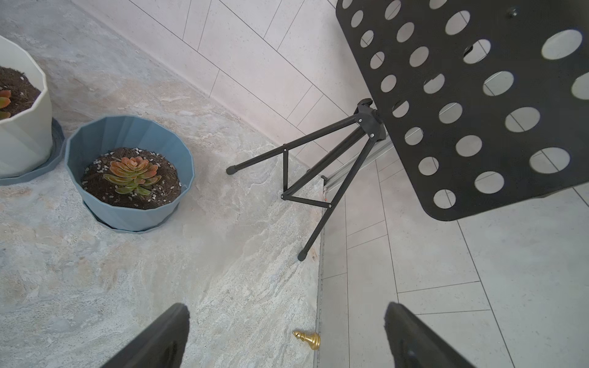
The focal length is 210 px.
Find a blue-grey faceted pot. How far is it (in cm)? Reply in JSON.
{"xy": [109, 133], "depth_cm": 29.4}
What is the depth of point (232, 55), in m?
0.50
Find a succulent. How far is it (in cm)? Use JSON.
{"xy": [133, 171], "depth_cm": 29.7}
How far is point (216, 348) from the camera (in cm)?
34.0
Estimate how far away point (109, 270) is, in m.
0.31
